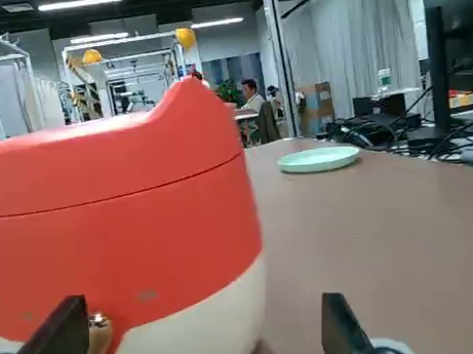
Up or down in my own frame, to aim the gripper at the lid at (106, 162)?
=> Up
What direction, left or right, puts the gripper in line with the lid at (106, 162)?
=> Left
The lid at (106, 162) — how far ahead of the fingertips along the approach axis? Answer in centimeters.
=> 2.3 centimeters
